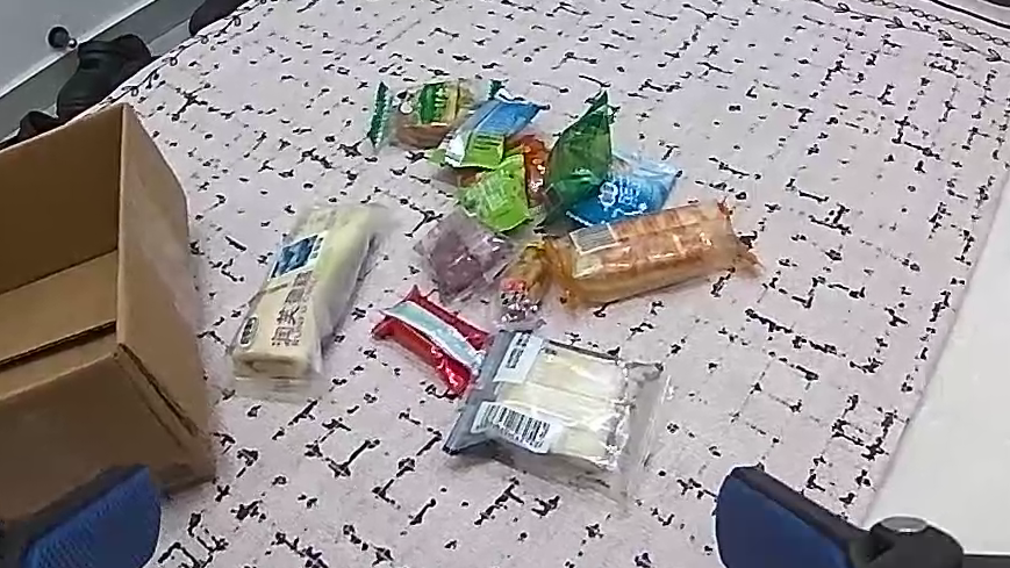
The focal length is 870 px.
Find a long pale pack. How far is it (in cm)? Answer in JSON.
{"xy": [305, 299], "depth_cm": 42.4}
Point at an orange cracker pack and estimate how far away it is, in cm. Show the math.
Pixel: (645, 252)
Edges: (646, 215), (661, 289)
Size in the image = sqrt((661 - 646)**2 + (289 - 215)**2) = 76 px
Physical size ~ 3.8 cm
Depth = focal length * physical size / size in the image = 870 * 3.8 / 76 = 43.5 cm
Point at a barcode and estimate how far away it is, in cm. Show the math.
Pixel: (516, 428)
Edges: (478, 413), (550, 439)
Size in the image = sqrt((550 - 478)**2 + (439 - 413)**2) = 77 px
Physical size ~ 3.2 cm
Depth = focal length * physical size / size in the image = 870 * 3.2 / 77 = 36.2 cm
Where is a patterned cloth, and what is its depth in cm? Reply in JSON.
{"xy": [819, 148], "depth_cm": 47.8}
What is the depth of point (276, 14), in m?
0.695
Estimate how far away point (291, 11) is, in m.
0.696
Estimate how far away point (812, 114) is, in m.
0.504
